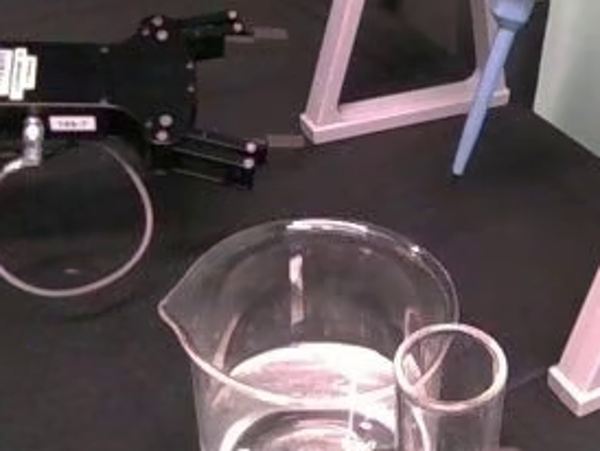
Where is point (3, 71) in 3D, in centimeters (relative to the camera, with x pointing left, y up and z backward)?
(13.9, 7.3, -41.8)

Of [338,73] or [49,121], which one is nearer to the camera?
[49,121]

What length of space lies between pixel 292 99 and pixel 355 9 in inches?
4.45

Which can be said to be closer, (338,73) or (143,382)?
(143,382)

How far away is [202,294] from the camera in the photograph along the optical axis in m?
0.306

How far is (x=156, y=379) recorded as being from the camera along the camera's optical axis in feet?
1.389

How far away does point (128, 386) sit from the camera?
1.381 ft

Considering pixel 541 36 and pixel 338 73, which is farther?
pixel 541 36

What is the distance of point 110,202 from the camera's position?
0.539 m

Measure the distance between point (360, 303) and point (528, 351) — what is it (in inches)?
5.62

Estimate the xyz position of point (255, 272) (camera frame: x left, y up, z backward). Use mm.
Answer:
(16, -17, -323)

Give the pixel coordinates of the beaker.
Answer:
(301,408)

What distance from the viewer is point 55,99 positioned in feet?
1.361

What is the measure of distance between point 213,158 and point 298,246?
10.7cm

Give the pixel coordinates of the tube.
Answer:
[447, 408]

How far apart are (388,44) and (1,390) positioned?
17.48 inches

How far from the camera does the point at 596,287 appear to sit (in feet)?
1.258

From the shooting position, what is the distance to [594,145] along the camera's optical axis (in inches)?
39.69

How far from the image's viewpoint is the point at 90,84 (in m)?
0.423
